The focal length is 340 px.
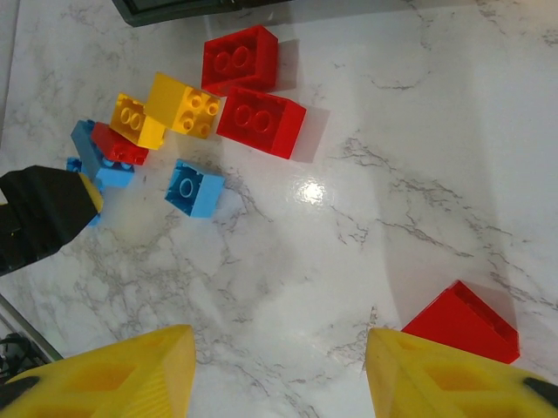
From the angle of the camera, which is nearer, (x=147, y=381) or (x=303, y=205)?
(x=147, y=381)

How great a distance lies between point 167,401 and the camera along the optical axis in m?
0.073

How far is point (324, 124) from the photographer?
0.201 m

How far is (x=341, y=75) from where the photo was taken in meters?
0.196

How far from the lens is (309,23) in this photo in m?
0.210

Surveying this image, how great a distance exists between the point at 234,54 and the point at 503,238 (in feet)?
0.594

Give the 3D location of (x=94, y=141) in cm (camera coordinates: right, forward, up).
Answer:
(-15.8, 29.3, 6.1)

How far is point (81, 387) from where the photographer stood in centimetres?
6.4

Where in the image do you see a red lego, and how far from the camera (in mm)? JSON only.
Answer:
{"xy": [462, 323], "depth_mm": 129}

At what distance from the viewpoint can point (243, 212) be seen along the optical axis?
23.3 centimetres

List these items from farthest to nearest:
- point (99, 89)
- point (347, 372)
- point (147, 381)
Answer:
point (99, 89) → point (347, 372) → point (147, 381)

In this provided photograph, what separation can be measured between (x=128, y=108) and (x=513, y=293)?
0.281 meters

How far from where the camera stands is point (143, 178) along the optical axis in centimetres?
29.9

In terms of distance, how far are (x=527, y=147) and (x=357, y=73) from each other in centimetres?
9.2

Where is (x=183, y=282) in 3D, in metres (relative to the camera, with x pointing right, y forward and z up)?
(-0.073, 0.264, -0.054)

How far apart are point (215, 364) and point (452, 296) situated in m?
0.173

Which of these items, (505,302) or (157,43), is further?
(157,43)

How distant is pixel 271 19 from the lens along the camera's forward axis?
0.227 m
